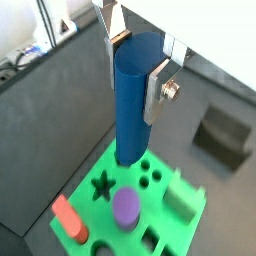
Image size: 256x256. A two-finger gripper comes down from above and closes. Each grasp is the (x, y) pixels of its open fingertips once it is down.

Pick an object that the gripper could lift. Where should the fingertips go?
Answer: [[107, 213], [144, 209]]

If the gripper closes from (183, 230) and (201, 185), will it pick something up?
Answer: Yes

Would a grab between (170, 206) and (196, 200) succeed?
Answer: No

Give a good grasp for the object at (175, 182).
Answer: [[165, 181], [198, 217]]

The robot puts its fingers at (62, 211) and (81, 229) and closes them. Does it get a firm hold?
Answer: No

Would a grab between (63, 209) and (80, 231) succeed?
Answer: No

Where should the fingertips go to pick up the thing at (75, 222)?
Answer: [[62, 235], [81, 208]]

